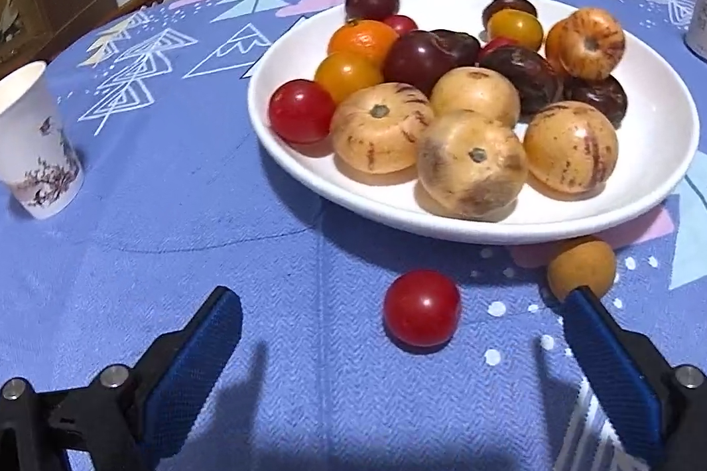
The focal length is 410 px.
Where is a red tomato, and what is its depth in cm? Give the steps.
Pixel: (422, 308)
Edge pixels: (381, 310), (461, 310)
Apparent span = 461 - 381 = 80 px
Physical span: about 2.7 cm
Depth = focal length * physical span / apparent span = 410 * 2.7 / 80 = 13.8 cm
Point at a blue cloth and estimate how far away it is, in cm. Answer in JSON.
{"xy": [142, 247], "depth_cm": 17.5}
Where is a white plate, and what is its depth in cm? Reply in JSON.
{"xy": [666, 115], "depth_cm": 19.7}
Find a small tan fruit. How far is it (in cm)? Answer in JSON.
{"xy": [581, 264], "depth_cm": 13.4}
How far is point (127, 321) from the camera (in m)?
0.14
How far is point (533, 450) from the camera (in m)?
0.11
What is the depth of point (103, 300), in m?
0.15
